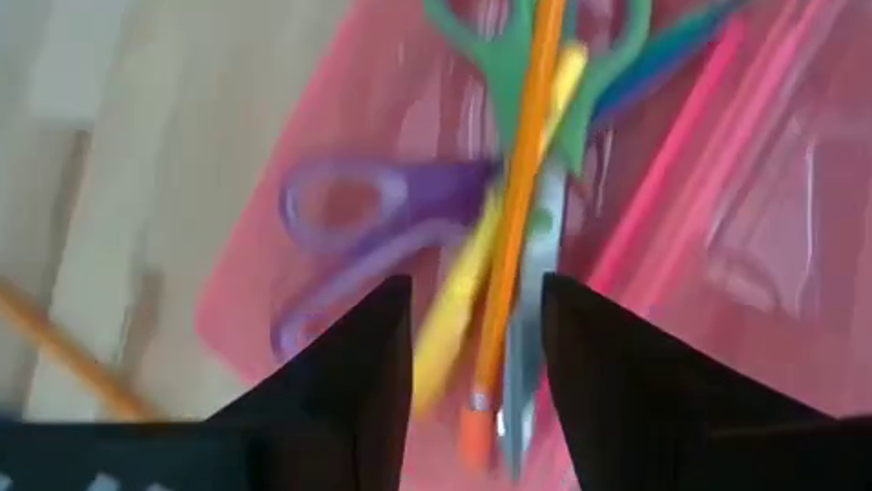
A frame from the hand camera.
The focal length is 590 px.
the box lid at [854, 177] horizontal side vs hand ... right
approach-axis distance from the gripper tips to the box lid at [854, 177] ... 3.1 inches
